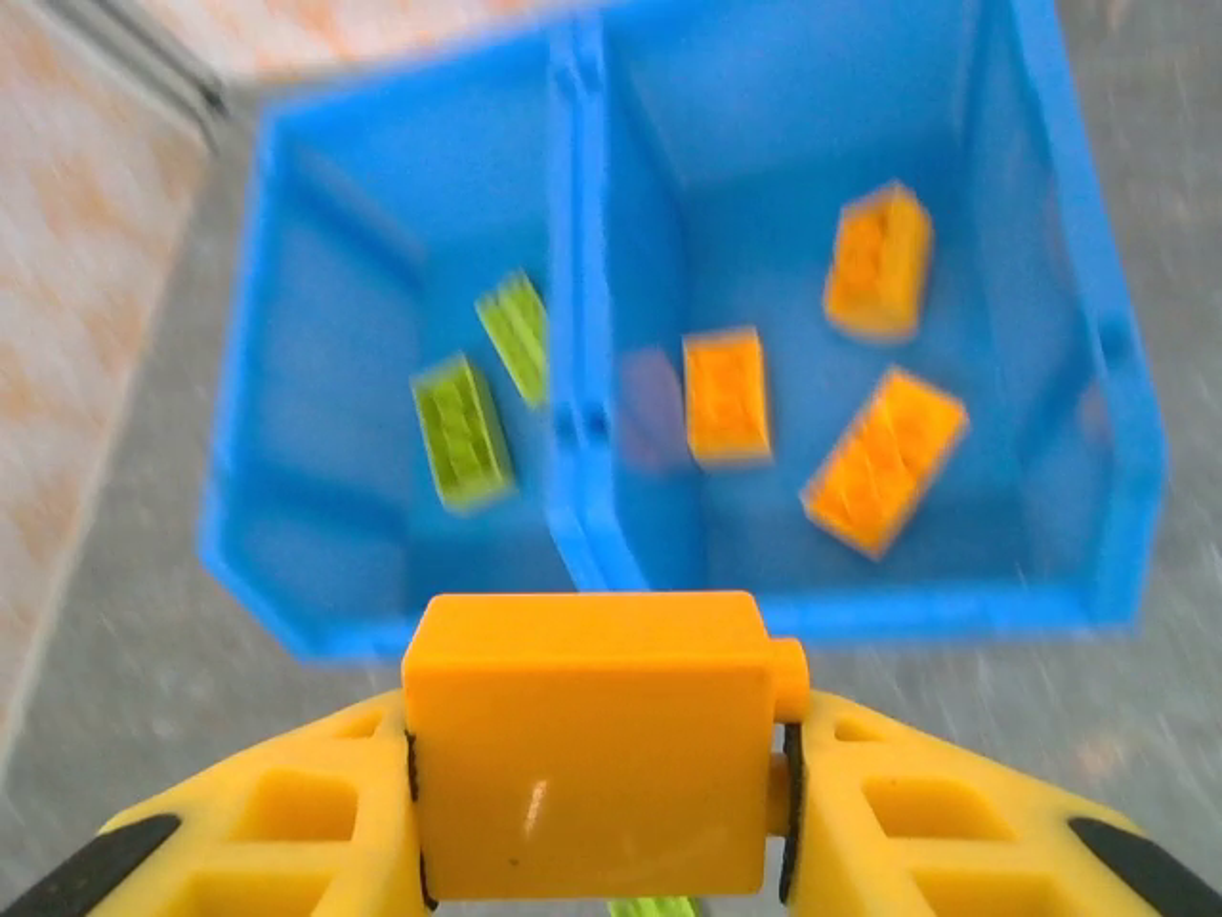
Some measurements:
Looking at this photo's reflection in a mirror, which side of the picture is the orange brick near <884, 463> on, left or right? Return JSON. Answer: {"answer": "left"}
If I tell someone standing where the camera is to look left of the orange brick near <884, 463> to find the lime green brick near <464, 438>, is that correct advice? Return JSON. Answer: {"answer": "yes"}
